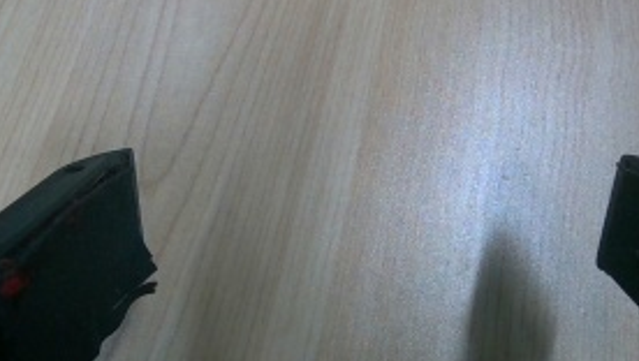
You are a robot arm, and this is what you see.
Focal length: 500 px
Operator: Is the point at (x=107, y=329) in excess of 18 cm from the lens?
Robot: No
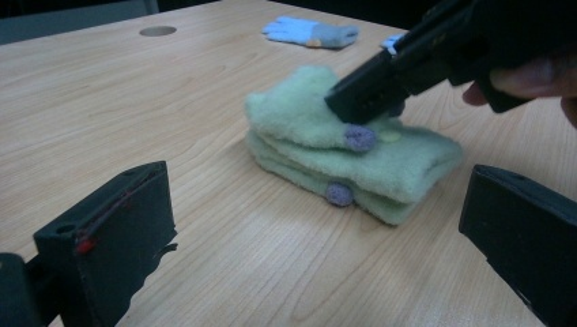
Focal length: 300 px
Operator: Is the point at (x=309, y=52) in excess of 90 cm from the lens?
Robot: No
